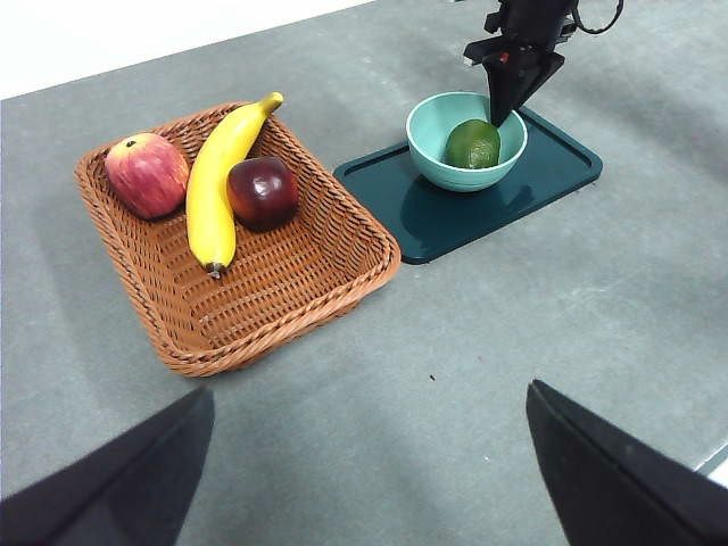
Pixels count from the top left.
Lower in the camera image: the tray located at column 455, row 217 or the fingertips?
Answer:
the fingertips
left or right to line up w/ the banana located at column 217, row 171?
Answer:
left
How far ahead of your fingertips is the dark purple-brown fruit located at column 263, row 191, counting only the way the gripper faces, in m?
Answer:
0.351 meters
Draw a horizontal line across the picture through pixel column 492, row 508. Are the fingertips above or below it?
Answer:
above
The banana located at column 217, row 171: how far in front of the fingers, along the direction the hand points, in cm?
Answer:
38.7 centimeters
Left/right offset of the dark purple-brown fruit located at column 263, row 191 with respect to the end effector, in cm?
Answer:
left 9.8 centimeters
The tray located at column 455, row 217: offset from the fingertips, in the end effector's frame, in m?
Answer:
right 0.083 meters, down 0.059 meters and forward 0.402 meters
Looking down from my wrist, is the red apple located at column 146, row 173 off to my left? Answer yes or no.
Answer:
yes
